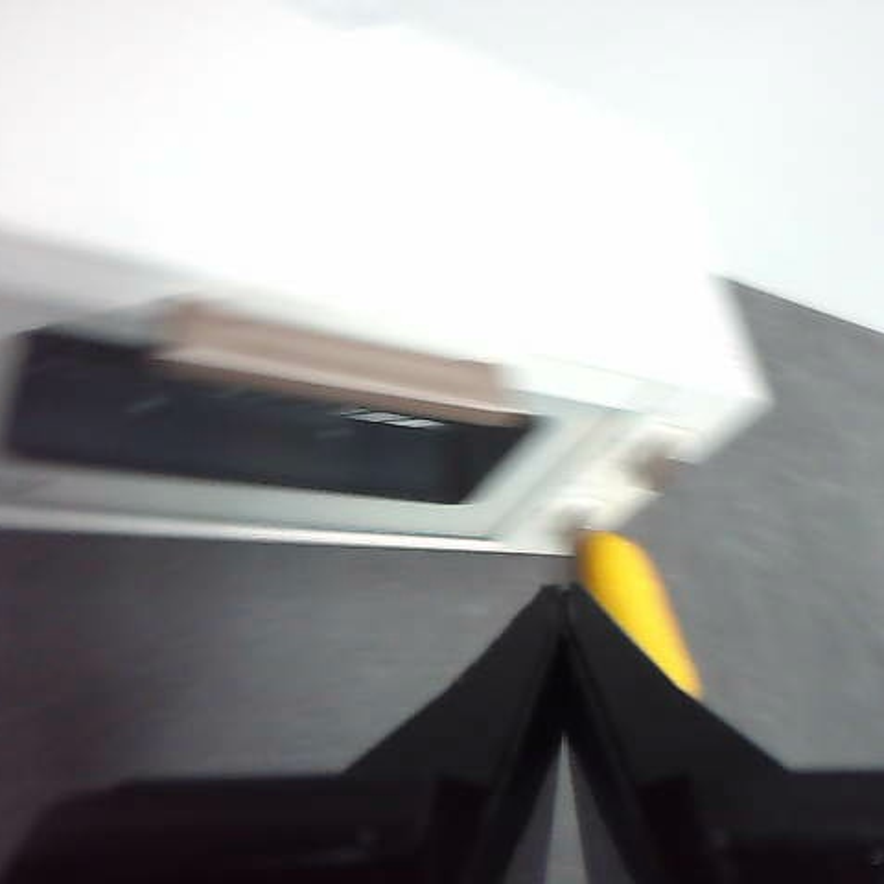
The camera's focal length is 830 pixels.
Fingers up or down in cam image for the oven at (x=417, y=203): up
end effector lateral offset to the oven at (x=417, y=203): 61 millimeters left
depth to the oven at (x=417, y=203): 350 millimeters
